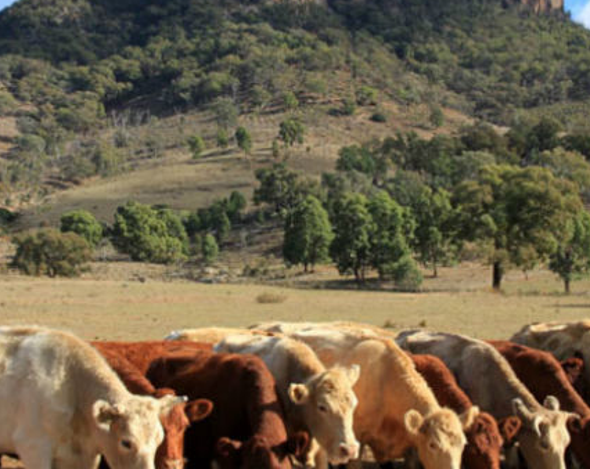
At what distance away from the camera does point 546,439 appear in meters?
10.3

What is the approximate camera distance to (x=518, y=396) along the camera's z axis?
37.2 feet

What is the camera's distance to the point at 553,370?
12024 millimetres

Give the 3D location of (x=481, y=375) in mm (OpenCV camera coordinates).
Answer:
(2409, 1830, 11992)

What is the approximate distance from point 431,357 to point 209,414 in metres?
2.94

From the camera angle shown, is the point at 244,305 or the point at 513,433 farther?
the point at 244,305

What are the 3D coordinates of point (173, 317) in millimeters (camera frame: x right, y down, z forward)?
(-4737, 3267, 37144)

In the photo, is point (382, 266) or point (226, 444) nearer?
point (226, 444)

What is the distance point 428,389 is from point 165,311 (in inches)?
1171

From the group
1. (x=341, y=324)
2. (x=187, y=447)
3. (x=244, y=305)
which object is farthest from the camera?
(x=244, y=305)

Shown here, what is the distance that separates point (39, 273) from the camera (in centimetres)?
7365

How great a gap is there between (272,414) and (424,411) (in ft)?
6.09

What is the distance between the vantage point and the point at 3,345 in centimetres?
971

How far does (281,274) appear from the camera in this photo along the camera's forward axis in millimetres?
78338

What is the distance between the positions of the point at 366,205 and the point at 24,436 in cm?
7061

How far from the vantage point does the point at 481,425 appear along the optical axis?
10112 millimetres

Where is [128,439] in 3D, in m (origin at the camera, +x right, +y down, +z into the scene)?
(-1.54, 1.90, 8.79)

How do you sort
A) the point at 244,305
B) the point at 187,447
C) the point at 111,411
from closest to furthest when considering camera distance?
the point at 111,411
the point at 187,447
the point at 244,305

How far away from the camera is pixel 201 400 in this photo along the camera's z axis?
9602 mm

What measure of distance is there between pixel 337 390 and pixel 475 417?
1548 mm

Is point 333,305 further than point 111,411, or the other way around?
point 333,305

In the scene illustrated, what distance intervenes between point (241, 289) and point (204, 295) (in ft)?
19.2

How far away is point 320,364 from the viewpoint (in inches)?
458
